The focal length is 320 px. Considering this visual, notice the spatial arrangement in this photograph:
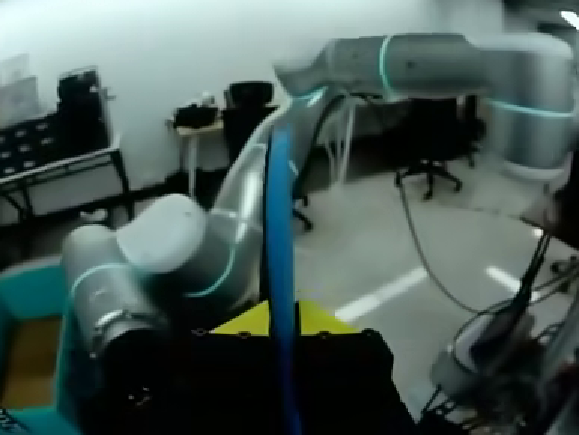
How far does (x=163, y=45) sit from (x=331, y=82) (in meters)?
2.62

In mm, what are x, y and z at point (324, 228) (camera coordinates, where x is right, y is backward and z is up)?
(260, -2391, -81)

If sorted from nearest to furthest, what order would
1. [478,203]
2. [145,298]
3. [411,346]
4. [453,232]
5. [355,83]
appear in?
[145,298], [355,83], [411,346], [453,232], [478,203]

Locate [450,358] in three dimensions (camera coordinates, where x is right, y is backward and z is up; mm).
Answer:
(558, -939, -513)

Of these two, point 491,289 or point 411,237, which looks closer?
point 491,289

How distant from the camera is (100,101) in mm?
2014

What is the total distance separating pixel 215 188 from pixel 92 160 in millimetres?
1248

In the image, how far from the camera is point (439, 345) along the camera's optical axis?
1351 millimetres

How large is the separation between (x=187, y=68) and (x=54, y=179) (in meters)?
1.69

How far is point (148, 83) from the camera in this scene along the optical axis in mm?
2478

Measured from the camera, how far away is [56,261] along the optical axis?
209.5 cm

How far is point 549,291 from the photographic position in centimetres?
145.2

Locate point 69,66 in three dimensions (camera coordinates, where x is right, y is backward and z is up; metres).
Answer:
(-1.957, -2.077, 1.261)

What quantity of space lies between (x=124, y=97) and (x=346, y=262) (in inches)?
91.74

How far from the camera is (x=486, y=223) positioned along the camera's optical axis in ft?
7.25

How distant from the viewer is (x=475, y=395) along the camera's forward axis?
2.876ft

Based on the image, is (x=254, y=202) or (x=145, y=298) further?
(x=254, y=202)

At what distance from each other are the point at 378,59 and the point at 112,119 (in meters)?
2.77

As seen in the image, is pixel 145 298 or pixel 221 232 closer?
pixel 145 298

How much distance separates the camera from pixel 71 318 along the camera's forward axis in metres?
0.48

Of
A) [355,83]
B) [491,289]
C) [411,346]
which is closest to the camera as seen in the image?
[355,83]

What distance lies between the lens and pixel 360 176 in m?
3.15

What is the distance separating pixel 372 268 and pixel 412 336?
0.59m
